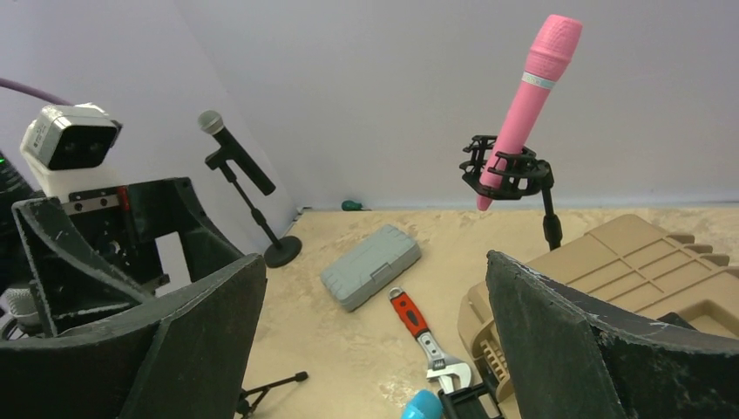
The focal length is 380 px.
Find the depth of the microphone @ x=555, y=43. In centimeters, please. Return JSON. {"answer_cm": 39}
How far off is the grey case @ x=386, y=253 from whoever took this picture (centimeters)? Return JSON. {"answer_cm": 78}
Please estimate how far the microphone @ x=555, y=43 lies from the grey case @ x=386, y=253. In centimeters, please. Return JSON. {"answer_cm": 49}
